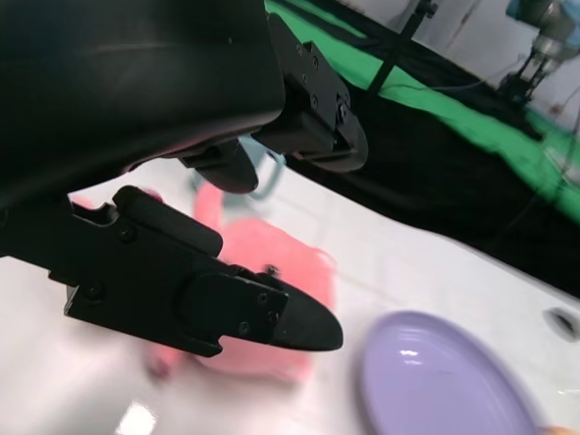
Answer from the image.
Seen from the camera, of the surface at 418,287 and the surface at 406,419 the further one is the surface at 418,287.
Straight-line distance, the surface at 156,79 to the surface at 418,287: 19.2 in.
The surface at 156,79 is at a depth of 2.4 in.
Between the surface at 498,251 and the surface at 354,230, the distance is 19.9 in.
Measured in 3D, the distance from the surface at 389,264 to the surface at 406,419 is 8.4 in.
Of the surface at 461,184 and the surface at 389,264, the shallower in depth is the surface at 389,264.
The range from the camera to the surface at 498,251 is 34.3 in.
